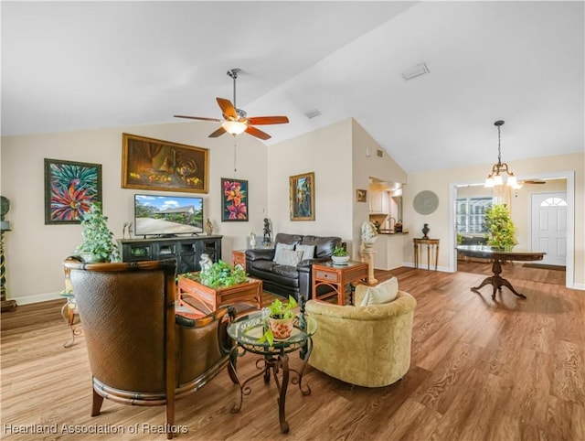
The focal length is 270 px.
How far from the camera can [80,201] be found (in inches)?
181

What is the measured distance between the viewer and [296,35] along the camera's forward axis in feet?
9.60

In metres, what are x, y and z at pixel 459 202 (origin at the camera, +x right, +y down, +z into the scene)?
(5.51, -0.59, 8.82)

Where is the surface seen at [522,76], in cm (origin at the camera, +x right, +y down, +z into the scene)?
(307, -192, 357)

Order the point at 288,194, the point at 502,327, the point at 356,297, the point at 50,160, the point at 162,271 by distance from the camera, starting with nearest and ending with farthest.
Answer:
the point at 162,271
the point at 356,297
the point at 502,327
the point at 50,160
the point at 288,194

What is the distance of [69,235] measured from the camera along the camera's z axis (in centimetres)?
452

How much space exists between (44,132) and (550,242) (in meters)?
11.3

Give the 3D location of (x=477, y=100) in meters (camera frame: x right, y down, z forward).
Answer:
(2.87, -1.86, 4.14)

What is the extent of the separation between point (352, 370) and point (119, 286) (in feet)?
5.63

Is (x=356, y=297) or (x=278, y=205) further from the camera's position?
(x=278, y=205)

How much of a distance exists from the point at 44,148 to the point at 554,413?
21.9ft

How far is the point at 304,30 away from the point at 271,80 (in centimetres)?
121

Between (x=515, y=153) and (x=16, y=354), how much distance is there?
8.05 metres

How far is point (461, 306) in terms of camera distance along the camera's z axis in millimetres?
3893

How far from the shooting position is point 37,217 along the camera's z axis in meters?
4.25

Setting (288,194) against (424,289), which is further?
(288,194)

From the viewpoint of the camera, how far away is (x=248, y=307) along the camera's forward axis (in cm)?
395

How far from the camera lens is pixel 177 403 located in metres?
1.94

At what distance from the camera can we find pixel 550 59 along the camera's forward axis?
3252mm

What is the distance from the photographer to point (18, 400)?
196 centimetres

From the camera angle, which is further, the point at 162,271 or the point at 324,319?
the point at 324,319

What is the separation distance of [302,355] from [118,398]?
1.30 m

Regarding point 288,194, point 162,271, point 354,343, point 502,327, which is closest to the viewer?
point 162,271
